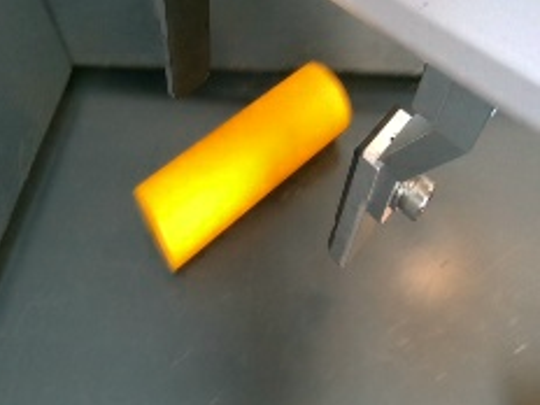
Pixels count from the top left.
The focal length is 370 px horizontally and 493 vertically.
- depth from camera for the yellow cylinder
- 14.6 cm
